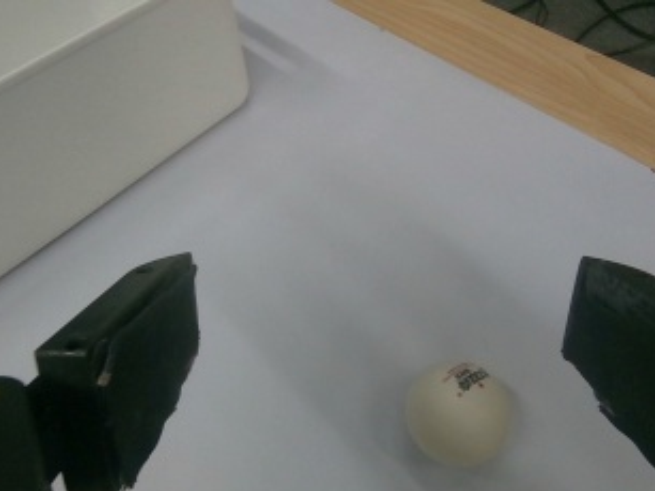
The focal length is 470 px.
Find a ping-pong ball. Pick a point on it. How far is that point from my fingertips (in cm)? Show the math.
Where the fingertips would meet: at (370, 282), depth ≈ 11.2 cm
Ping-pong ball: at (459, 400), depth ≈ 16.8 cm
Forward = object depth - fingertip depth = 16.8 - 11.2 = 5.6 cm
Right of the fingertips ≈ 3.7 cm
Down from the fingertips ≈ 4.6 cm
Total distance = sqrt(forward^2 + right^2 + down^2) = sqrt(5.6^2 + 3.7^2 + 4.6^2) = 8.1 cm
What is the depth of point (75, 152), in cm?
23.0
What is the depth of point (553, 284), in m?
0.229
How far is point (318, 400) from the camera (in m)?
0.210
